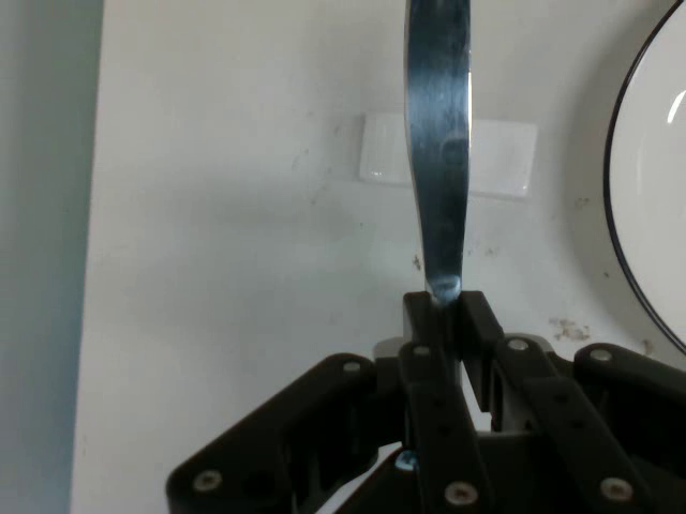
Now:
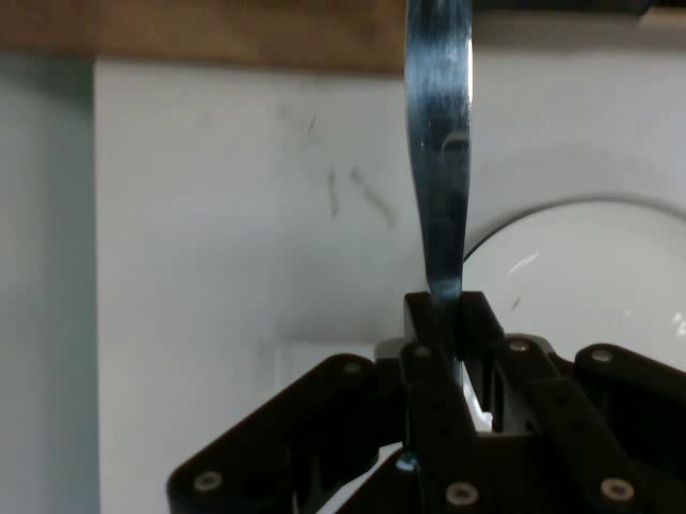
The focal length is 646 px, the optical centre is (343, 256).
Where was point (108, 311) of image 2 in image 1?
[126, 64]
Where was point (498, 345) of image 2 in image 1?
on the gripper
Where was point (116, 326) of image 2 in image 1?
[135, 86]
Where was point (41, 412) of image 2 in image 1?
[18, 198]
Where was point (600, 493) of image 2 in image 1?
on the gripper
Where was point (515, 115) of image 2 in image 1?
out of view
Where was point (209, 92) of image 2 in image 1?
out of view
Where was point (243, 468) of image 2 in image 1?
on the gripper
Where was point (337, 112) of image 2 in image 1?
out of view
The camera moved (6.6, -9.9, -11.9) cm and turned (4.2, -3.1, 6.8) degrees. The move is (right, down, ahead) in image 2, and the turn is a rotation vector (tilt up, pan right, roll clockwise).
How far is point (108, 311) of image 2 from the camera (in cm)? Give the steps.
Same point in image 1: (126, 64)
Lens distortion: small
With the camera's turn undone = (126, 64) rotated by (-4.2, 3.1, -6.8) degrees = (150, 141)
Disparity in y = 141 - 311 = -170 px
Pixels from centre = 141 - 256 = -115 px
Depth = (focal length * move down - pixels from centre * move ahead) / disparity = (646 * (-9.9) - (-115) * (-11.9)) / (-170) = (-6395.4 - 1368.5) / (-170) = -7763.9 / (-170) = 45.7 cm
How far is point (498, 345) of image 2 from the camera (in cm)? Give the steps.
Same point in image 1: it moves with the camera, so can't triangulate
Estimated depth ~ 15.2 cm
